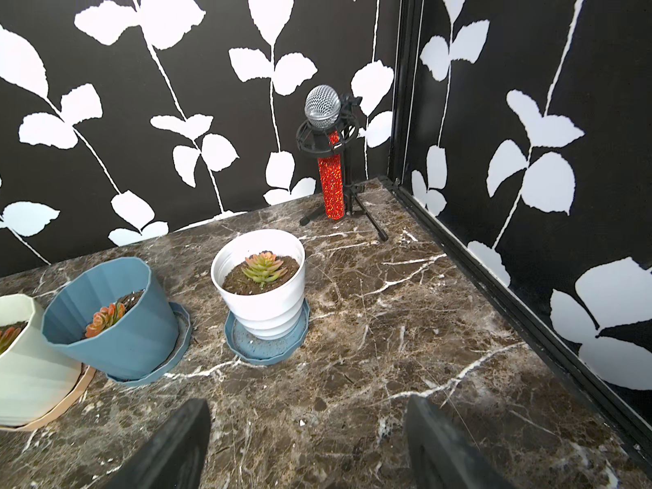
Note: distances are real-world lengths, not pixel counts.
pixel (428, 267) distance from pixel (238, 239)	330 mm
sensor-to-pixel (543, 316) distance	462 mm
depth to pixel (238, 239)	409 mm
